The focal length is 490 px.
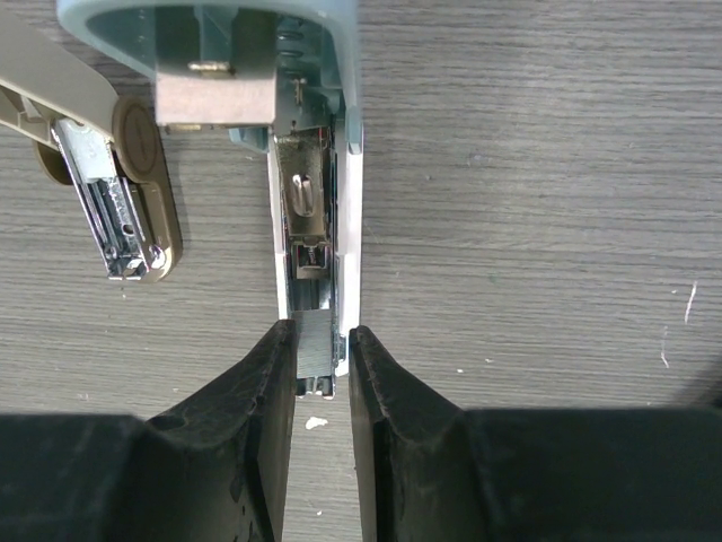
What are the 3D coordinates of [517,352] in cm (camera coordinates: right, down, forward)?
(6.1, 3.2, 19.5)

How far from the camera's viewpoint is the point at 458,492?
0.132 feet

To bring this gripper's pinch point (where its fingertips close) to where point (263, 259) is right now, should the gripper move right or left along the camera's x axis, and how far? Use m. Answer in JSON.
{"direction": "left", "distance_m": 0.023}

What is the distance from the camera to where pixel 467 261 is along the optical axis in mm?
176

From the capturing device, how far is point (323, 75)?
0.090m

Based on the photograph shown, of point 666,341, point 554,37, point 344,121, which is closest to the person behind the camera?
point 344,121

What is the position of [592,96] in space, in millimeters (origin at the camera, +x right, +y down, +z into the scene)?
(69, -52, 150)

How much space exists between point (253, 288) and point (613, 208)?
12.8cm

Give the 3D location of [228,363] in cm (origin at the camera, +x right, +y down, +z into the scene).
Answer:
(-5.6, 3.9, 20.1)

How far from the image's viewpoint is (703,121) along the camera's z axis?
0.153 m

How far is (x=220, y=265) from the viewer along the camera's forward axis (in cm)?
17.9

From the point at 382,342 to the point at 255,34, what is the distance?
146mm

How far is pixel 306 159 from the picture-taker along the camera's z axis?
122 millimetres

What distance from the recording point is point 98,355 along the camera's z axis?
200mm

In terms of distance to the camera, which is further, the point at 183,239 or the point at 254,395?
the point at 183,239

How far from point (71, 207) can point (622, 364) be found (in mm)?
216

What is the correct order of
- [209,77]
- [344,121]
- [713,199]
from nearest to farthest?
[209,77]
[344,121]
[713,199]

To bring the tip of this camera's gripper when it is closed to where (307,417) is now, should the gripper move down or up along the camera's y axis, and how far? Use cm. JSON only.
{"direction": "down", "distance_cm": 4.5}

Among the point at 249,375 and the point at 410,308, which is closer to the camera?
the point at 249,375

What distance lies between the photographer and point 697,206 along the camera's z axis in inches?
6.49

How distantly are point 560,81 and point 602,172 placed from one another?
33mm

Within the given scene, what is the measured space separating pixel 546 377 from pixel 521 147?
9.5 cm

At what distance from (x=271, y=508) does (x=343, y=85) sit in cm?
8.1

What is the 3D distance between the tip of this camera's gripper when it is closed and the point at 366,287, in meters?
0.039

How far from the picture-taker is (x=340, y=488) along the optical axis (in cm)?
23.6

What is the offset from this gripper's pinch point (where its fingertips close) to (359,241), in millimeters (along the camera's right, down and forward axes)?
(12, -30, 22)
